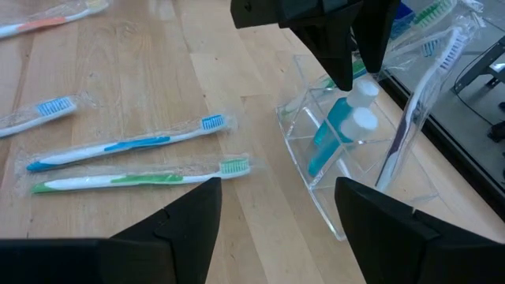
<question>If the picture were gradually cropped from its left side, which of the white cap seen at x=358, y=125 or the blue-bristled toothbrush seen at x=215, y=123 would survive longer?</question>
<answer>the white cap</answer>
<question>Pulling a string tight with the white cap seen at x=358, y=125 as the anchor and the blue-bristled toothbrush seen at x=215, y=123 as the far end, which way does it stretch in the image, right or left?</question>
<answer>left</answer>
